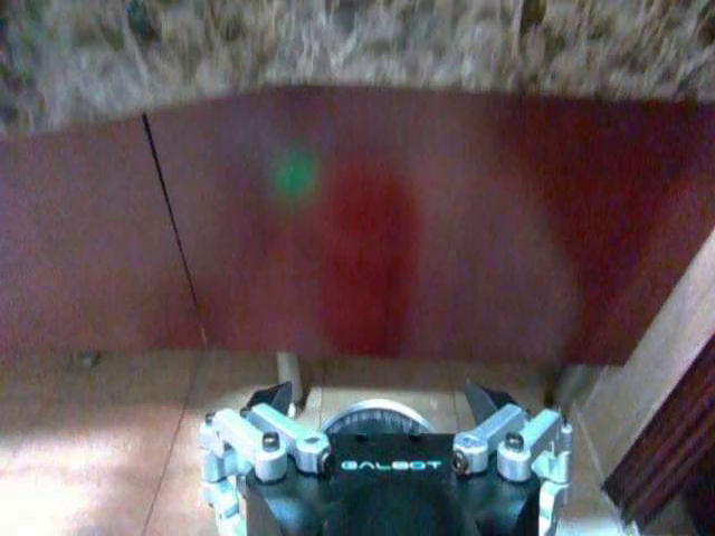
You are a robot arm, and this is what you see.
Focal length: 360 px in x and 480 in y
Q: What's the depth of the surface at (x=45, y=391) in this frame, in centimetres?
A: Approximately 78.6 centimetres.
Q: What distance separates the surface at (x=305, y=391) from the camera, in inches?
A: The surface at (x=305, y=391) sits about 32.2 inches away.
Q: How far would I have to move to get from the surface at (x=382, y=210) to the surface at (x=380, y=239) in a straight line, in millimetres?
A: roughly 36 millimetres
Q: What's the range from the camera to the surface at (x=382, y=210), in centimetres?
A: The camera is 49.4 centimetres from the surface at (x=382, y=210).
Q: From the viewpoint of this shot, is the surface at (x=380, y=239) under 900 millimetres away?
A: Yes.
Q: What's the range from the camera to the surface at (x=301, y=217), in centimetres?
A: Close to 49.8 centimetres.
